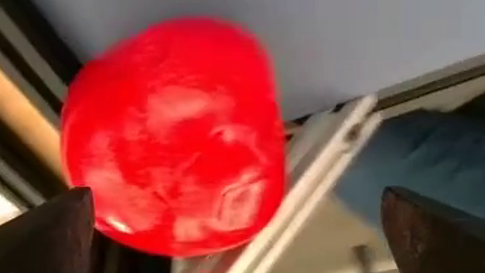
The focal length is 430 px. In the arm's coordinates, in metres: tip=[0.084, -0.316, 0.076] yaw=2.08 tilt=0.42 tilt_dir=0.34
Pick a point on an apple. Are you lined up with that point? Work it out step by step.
Apple: pixel (173, 135)
Spot straight below the gripper: (232, 155)
Gap right in the picture ≈ -0.018 m
Gap up in the picture ≈ 0.004 m
Picture right, in the arm's axes = (cos(yaw), sin(yaw)) = (cos(2.08), sin(2.08)) = (-0.487, 0.873)
Picture up, in the arm's axes = (-sin(yaw), cos(yaw)) = (-0.873, -0.487)
Move = gap right × picture right + gap up × picture up = -0.018 × (-0.487, 0.873) + 0.004 × (-0.873, -0.487) = (0.005, -0.018) m
New position = tip + move = (0.084, -0.316) + (0.005, -0.018) = (0.089, -0.334) m
Length of the move = √(0.005² + (-0.018)²) = 0.019 m
Lined up (within 0.02 m)? 0.019 < 0.02, so yes
